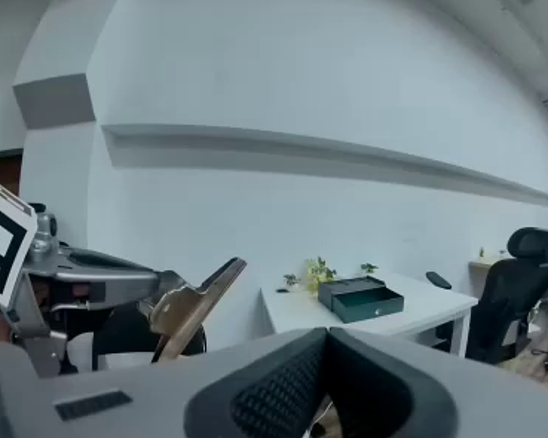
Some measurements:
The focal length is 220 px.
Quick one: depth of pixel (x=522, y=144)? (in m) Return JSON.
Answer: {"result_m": 1.371}
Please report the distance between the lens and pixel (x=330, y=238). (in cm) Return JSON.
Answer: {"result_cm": 117.7}
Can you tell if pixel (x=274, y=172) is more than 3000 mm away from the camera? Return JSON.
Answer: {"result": false}
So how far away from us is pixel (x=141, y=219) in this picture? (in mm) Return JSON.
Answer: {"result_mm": 1041}
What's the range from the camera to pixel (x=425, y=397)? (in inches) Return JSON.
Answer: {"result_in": 1.7}
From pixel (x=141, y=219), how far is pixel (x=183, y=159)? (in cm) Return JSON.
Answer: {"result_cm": 33.7}
